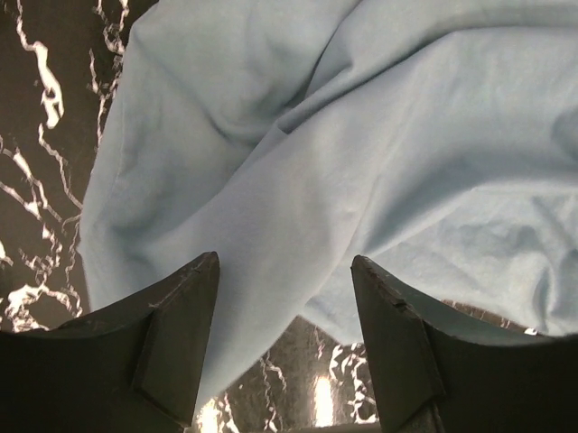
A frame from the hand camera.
TCP approach offset of the cloth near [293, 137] (inches)	3.3
